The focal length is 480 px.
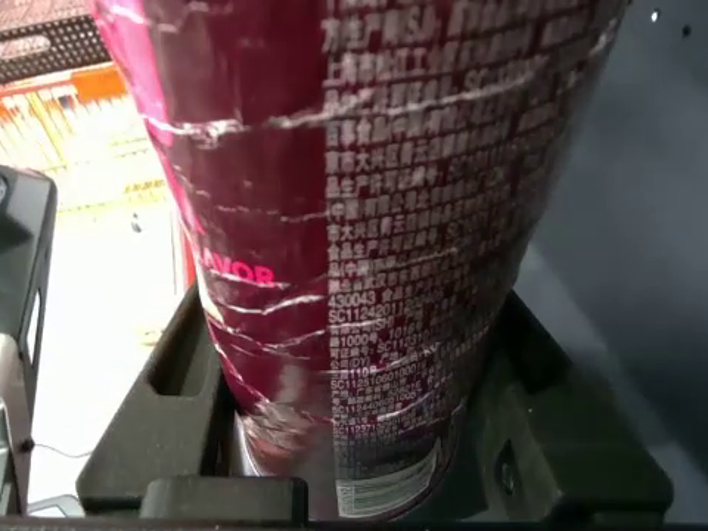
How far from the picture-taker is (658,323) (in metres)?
0.216

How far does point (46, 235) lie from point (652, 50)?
474mm

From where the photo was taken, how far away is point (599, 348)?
8.24 inches

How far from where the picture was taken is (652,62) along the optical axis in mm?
320

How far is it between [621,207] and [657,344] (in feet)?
0.268

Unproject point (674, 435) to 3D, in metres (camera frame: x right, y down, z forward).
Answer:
(0.115, 0.061, 0.185)

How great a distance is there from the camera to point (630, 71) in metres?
0.327

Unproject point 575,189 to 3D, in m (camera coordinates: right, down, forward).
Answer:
(0.118, -0.041, 0.271)

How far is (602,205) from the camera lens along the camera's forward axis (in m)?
0.263

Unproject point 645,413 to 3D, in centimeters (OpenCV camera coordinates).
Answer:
(10.8, 5.5, 19.1)

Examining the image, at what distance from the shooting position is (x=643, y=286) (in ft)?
0.748

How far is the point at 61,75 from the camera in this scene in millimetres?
606

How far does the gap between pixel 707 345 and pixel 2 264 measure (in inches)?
17.96

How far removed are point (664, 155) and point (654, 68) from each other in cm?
7.4

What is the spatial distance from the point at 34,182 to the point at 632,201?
0.469m

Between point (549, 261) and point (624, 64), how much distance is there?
179 millimetres

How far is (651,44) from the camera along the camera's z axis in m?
0.323

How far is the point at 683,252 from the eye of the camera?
0.784 feet
